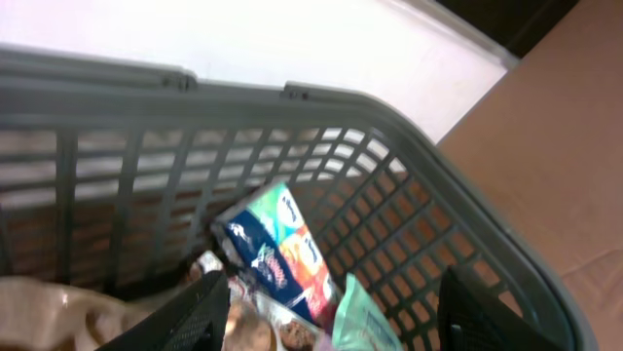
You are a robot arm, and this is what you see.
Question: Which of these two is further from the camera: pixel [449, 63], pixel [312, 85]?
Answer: Pixel [449, 63].

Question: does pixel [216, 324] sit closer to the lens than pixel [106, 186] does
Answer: Yes.

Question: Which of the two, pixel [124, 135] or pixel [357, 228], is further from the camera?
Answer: Pixel [357, 228].

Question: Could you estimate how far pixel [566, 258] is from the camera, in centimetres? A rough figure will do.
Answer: Around 65 centimetres.

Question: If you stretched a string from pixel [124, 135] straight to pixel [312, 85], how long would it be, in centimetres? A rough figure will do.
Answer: Around 31 centimetres.

